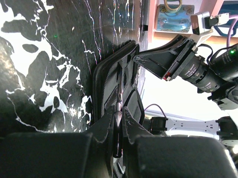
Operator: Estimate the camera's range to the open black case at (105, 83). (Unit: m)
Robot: 0.182 m
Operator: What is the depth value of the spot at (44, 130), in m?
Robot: 0.100 m
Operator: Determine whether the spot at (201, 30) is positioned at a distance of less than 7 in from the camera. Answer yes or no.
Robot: no
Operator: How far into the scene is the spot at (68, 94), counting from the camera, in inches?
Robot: 4.7 in
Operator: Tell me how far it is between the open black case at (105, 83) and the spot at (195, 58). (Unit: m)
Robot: 0.225 m
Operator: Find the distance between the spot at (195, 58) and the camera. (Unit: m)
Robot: 0.307 m
